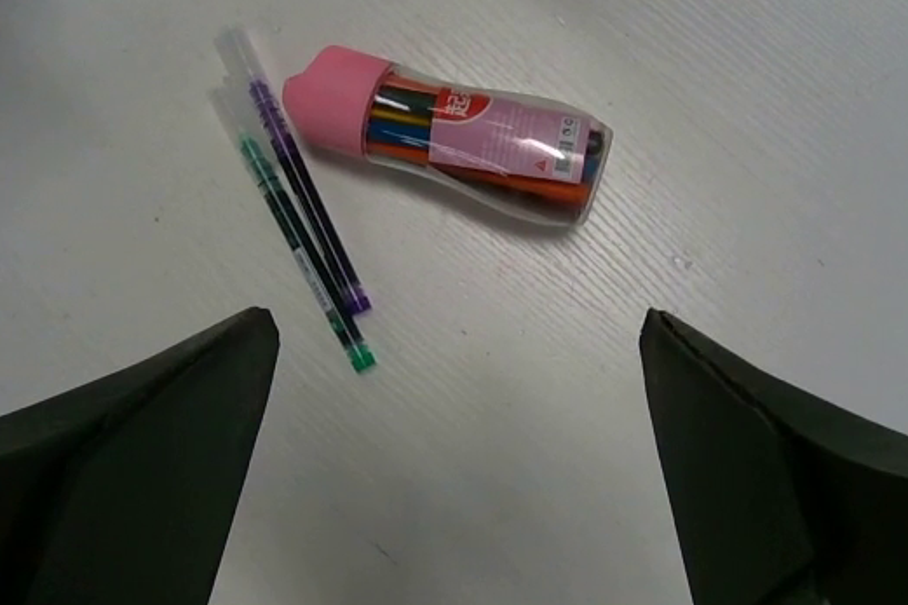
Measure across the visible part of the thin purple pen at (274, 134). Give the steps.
Actual span ≈ 14.5 cm
Edge pixels: (226, 28), (356, 314)
Apparent span = √((356 - 226)² + (314 - 28)²) = 314 px
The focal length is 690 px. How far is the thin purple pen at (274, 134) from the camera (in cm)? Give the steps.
Depth = focal length · actual span / apparent span = 690 · 14.5 / 314 = 31.9 cm
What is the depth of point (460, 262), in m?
0.298
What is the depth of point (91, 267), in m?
0.301
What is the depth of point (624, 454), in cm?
28.7
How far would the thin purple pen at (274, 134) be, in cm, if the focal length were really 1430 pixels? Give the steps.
Depth = focal length · actual span / apparent span = 1430 · 14.5 / 314 = 66.0 cm
